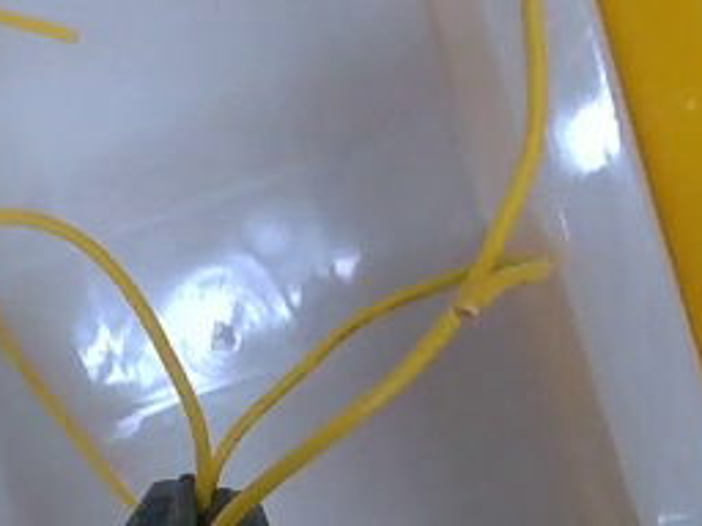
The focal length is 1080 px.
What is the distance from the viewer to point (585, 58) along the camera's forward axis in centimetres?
10.8

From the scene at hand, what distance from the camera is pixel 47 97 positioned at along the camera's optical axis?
0.616 feet

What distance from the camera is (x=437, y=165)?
187 mm

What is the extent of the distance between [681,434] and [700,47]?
0.122 feet

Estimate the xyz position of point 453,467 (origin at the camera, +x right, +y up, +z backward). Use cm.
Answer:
(1.8, -3.6, -18.9)

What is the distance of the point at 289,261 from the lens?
0.188 m

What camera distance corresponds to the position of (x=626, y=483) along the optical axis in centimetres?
11.0

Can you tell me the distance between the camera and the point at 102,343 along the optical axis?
0.190 m

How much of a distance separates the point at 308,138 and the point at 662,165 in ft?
0.288

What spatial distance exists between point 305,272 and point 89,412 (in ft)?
0.154

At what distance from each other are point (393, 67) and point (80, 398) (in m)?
0.080

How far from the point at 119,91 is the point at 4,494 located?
0.075 metres

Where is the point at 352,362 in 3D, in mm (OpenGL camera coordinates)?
(0, -18, -188)

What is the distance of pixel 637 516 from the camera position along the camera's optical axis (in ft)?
0.361

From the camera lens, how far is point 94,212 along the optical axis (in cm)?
18.9

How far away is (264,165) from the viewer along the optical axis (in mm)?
187

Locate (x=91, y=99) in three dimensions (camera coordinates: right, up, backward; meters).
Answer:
(-0.045, 0.028, -0.188)

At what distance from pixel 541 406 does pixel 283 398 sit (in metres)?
0.045
